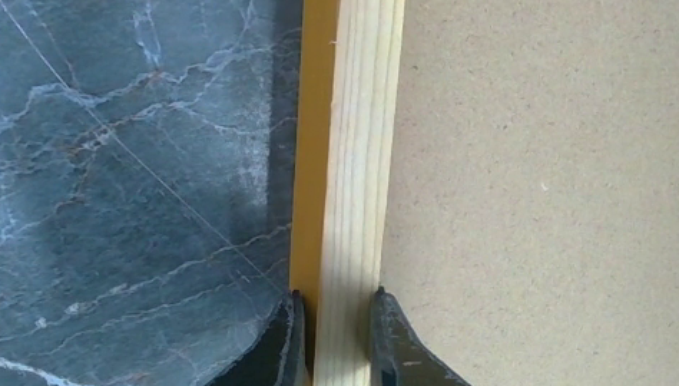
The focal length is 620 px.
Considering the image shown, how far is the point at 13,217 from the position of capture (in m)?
0.124

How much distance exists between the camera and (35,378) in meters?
0.133

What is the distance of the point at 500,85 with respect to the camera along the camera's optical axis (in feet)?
0.525

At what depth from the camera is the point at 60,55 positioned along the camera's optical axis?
121mm

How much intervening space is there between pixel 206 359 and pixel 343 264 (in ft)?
0.139

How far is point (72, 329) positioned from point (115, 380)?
0.65 inches

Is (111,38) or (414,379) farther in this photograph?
(111,38)

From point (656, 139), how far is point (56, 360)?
0.175 meters

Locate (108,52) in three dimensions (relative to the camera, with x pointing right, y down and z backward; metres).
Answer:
(-0.046, -0.027, -0.125)

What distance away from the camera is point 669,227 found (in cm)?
19.9

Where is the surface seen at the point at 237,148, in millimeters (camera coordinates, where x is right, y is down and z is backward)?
(-23, -10, -140)

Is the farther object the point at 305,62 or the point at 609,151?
the point at 609,151

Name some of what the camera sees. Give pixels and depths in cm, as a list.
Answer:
- pale wood rail [364, 101]: 13.4 cm

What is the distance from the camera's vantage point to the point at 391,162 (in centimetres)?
15.3

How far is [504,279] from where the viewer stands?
17.7 cm

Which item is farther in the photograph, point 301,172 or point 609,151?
point 609,151

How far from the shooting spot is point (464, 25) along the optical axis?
5.99 inches
